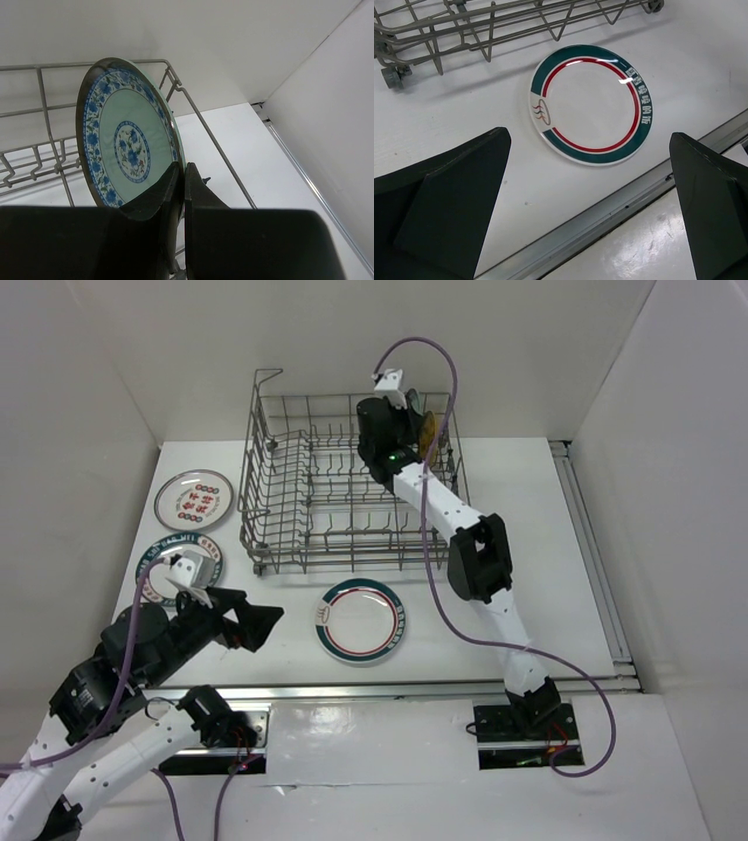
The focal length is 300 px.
Operator: How far in front of the tool tip does the green-rimmed plate at pixel 593,103 sit along the gripper's pointing direction, ignoring sideways offset, in inches? Return JSON.
Robot: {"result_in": 8.4}
